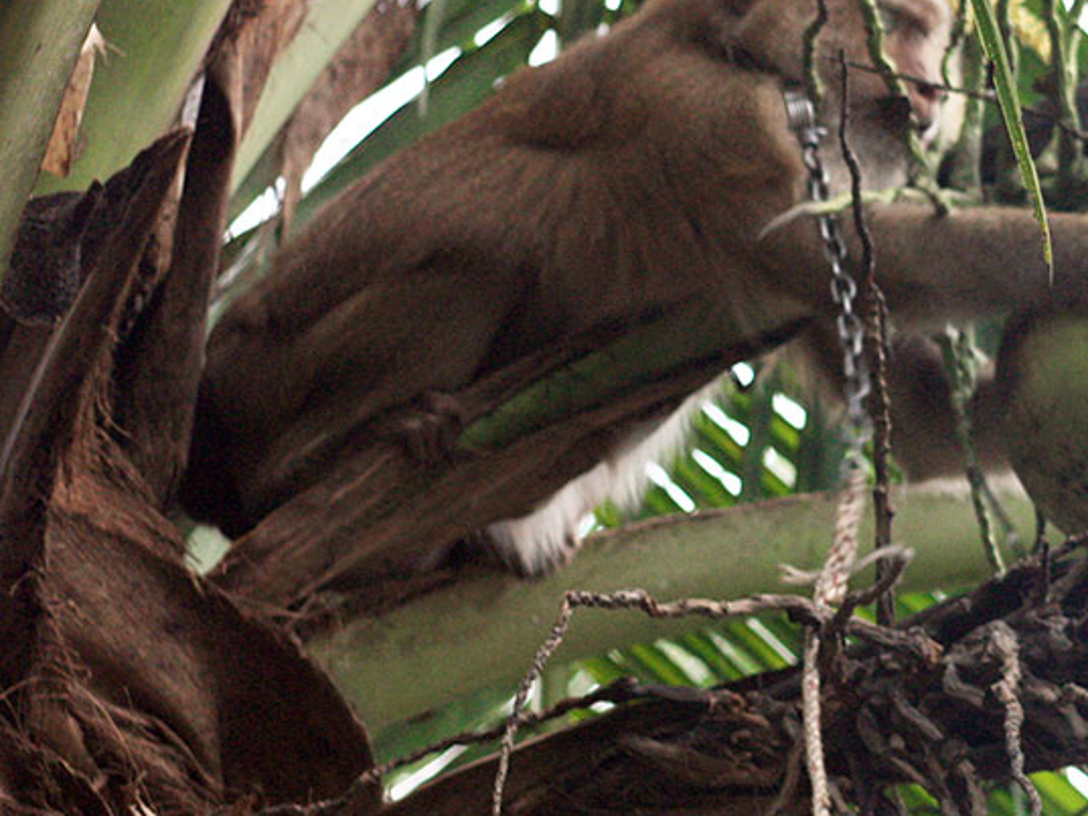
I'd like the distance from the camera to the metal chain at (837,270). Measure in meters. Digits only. 1.17
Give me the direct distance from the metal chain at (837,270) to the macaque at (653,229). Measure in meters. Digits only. 0.50
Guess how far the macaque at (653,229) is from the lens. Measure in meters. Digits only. 1.66
